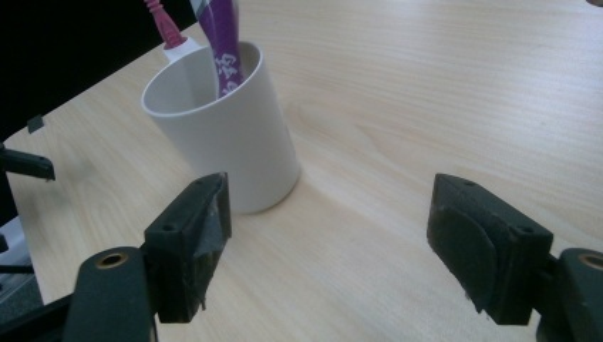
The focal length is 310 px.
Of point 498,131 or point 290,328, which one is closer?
point 290,328

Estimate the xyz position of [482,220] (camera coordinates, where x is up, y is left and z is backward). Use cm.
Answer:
(-1.2, -4.4, -7.4)

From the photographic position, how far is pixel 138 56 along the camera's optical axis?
55.7 centimetres

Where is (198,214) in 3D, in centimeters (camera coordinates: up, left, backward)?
(-1.0, 2.4, -7.4)

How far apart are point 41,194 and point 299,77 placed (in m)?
0.293

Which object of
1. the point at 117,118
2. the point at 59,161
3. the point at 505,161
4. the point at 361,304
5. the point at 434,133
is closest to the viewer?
the point at 361,304

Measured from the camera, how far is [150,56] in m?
0.499

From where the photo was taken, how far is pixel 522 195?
184mm

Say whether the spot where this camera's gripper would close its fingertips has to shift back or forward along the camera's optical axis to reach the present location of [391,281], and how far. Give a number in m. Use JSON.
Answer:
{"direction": "forward", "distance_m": 0.059}

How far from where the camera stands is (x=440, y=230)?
9.1 cm

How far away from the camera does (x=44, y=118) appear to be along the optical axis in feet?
1.451

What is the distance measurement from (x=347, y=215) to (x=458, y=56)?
0.200 metres

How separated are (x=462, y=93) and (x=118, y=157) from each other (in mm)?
337

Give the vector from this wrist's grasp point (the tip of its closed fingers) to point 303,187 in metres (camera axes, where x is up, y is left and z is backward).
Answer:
(-0.006, 0.007, -0.120)

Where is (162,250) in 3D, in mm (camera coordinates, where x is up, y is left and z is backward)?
(-17, 29, -66)

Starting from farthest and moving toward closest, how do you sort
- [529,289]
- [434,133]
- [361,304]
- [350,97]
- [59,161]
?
[59,161]
[350,97]
[434,133]
[361,304]
[529,289]

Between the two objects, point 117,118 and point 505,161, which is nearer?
point 505,161

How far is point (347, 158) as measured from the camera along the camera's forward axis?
0.785 ft

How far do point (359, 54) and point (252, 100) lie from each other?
0.211 meters

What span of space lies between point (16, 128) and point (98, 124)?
221 mm

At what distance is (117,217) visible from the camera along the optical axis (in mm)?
263

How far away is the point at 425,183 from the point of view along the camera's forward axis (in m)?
0.207

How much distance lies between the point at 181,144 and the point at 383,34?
0.277 m

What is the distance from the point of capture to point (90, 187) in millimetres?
302

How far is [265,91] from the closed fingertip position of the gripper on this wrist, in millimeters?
86

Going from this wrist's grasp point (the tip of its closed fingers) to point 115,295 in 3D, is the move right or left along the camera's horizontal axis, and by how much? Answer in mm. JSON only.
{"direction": "left", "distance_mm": 41}

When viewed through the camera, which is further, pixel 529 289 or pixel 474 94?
pixel 474 94
